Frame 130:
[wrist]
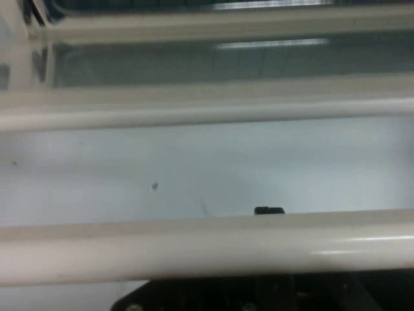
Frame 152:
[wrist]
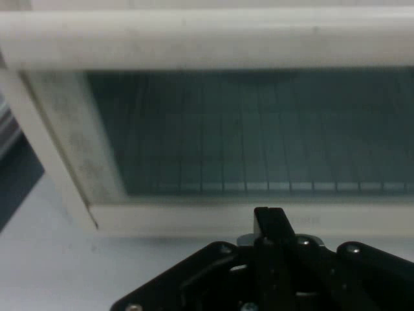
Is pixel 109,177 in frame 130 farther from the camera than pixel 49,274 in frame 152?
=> No.
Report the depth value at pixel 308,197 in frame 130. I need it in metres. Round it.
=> 0.31 metres.
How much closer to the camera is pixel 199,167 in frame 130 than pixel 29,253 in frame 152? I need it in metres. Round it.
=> 0.08 metres.
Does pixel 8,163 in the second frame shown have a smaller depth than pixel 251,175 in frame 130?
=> No.
